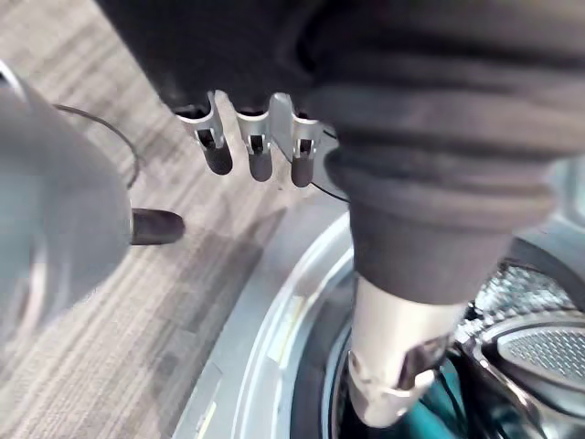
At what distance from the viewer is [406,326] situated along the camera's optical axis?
0.064 meters

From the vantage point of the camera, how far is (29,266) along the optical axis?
16.4cm

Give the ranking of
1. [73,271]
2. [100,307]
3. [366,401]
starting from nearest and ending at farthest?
1. [366,401]
2. [73,271]
3. [100,307]

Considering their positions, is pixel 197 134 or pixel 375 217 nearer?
pixel 375 217

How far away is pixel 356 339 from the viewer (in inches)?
2.91

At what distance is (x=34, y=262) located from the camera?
16.6cm

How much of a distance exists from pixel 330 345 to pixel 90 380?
427 millimetres

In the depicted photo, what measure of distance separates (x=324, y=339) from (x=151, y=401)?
389 mm

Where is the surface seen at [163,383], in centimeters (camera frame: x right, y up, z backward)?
(-25.0, -28.6, -51.4)

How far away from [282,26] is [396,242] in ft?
0.149

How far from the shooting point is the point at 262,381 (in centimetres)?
33.9

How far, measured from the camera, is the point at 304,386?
30.8cm

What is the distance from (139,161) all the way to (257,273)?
12.41 inches

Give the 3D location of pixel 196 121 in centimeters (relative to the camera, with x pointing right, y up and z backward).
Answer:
(-4.2, 4.4, -11.3)

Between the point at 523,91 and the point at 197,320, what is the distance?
1.964 feet

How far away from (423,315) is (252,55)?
6.5 cm

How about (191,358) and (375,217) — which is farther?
(191,358)

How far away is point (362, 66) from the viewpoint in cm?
4.5

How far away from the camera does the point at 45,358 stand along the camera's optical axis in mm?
441

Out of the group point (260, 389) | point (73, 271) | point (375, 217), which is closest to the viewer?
point (375, 217)

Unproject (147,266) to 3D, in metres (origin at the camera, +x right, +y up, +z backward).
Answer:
(-0.282, -0.072, -0.519)

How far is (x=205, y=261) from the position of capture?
569 millimetres
